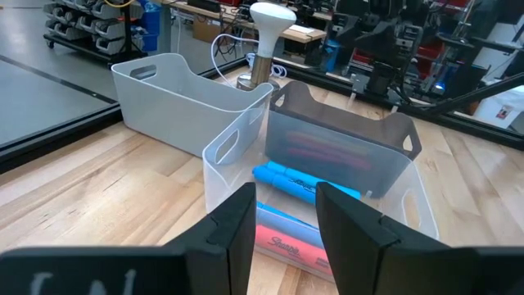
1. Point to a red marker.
(286,241)
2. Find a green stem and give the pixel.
can't see any green stem
